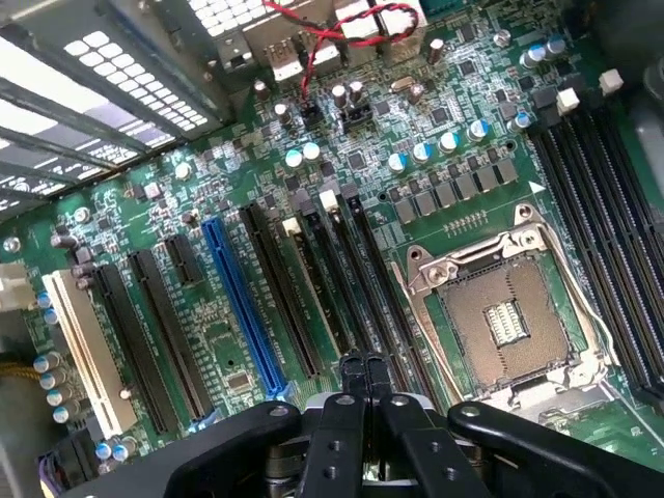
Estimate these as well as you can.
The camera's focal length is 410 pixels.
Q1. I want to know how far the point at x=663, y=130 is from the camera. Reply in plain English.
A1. From the look of it, the point at x=663, y=130 is 18.6 cm from the camera.

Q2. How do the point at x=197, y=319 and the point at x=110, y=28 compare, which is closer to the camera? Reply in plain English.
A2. Between the point at x=197, y=319 and the point at x=110, y=28, the lens is nearest to the point at x=110, y=28.

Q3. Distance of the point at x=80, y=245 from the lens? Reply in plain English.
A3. The range from the camera to the point at x=80, y=245 is 21.1 cm.

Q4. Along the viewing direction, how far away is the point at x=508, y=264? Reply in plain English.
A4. The point at x=508, y=264 has a depth from the camera of 19.6 cm.

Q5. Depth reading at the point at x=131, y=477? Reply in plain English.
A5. The point at x=131, y=477 lies at roughly 7.5 cm from the camera.

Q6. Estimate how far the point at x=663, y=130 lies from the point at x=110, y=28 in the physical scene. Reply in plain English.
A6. The real-world distance between the point at x=110, y=28 and the point at x=663, y=130 is approximately 22.7 cm.

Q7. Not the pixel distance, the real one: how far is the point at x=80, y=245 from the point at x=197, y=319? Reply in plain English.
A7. distance from the point at x=80, y=245 to the point at x=197, y=319 is roughly 7.3 cm

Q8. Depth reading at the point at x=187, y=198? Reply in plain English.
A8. The point at x=187, y=198 appears at a camera distance of 20.8 cm.

